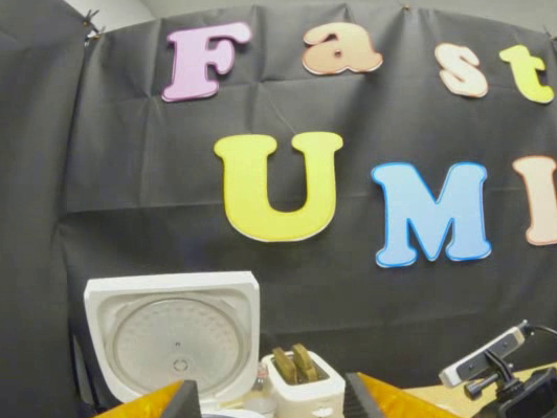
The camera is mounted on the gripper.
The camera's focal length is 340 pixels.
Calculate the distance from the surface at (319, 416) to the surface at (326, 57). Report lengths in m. 1.115 m
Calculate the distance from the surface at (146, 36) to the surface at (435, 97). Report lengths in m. 1.018 m
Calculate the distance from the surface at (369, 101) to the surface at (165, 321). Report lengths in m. 0.878 m
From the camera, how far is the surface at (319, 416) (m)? 0.506 m
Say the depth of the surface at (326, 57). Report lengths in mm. 990 mm
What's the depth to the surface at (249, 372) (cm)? 49.5 cm
